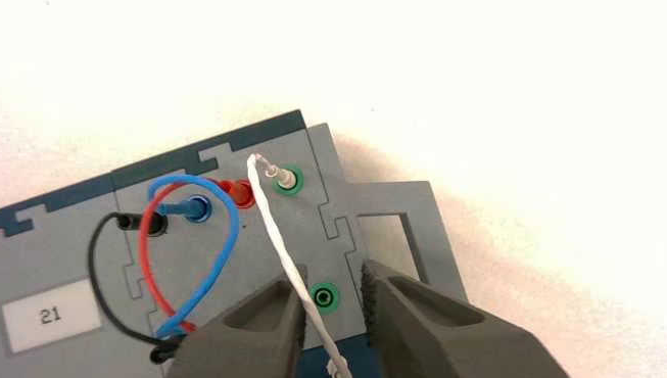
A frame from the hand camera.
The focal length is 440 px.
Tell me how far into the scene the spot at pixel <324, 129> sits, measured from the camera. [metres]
About 0.212 m.

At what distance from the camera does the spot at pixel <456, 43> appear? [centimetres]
Maybe 30.1 cm.

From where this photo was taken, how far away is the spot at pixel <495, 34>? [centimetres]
It's roughly 30.1 cm from the lens.

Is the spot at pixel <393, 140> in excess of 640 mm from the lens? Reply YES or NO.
NO

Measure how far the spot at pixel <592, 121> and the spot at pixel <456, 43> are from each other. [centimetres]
The distance is about 10.3 cm.

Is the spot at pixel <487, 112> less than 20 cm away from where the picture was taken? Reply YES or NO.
NO

